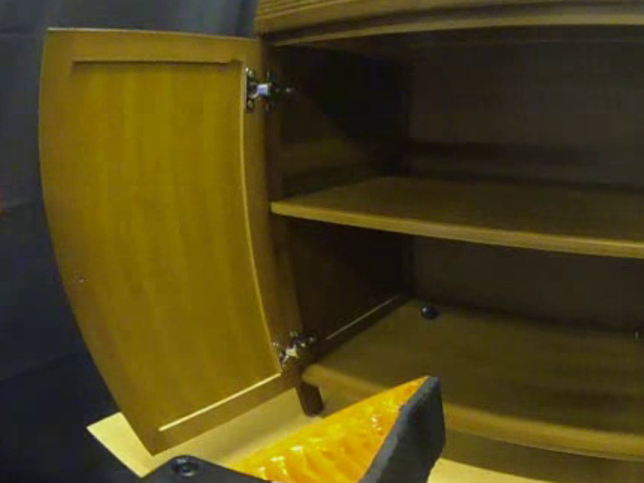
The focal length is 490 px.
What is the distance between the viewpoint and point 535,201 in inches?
20.24

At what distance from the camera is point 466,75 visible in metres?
0.691

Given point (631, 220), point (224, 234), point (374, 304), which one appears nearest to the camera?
point (631, 220)

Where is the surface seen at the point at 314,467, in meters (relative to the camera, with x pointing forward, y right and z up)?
(0.110, -0.009, -0.062)

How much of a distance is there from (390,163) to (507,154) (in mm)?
198

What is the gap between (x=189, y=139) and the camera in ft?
1.699

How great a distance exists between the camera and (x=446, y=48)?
696 millimetres

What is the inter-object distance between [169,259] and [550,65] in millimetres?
599

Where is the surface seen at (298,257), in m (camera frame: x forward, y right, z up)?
(0.676, -0.035, -0.026)

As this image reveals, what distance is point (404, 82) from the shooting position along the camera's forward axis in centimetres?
76.6

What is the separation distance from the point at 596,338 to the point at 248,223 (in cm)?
55.2

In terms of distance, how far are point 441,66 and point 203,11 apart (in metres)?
0.786

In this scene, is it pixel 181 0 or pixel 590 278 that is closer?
pixel 590 278

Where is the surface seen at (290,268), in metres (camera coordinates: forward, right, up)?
(0.666, -0.045, -0.041)

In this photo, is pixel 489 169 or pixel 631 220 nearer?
pixel 631 220

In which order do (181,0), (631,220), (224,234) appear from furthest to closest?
1. (181,0)
2. (224,234)
3. (631,220)

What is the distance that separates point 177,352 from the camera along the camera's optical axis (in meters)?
0.554

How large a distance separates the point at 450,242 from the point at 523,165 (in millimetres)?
211

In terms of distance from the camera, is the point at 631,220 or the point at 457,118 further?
the point at 457,118

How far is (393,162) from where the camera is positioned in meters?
0.795

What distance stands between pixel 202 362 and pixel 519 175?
55.7cm

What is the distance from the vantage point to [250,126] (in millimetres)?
567

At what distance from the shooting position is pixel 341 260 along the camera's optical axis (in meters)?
0.752
